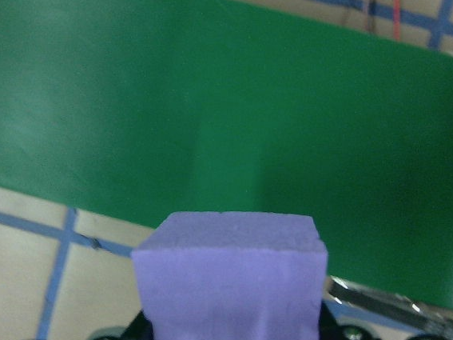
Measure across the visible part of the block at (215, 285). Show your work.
Real size ≈ 6.1 cm
Opposite edges: (137, 285), (322, 285)
Size in the image = 322 - 137 = 185 px
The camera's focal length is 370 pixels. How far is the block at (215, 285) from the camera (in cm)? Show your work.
Distance from the camera = focal length × real size / size in the image = 370 × 6.1 / 185 = 12.2 cm
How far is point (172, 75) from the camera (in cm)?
22.2
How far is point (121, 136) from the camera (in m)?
0.228
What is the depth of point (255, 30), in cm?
21.7
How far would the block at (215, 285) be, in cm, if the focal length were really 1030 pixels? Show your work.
Distance from the camera = focal length × real size / size in the image = 1030 × 6.1 / 185 = 34.0 cm
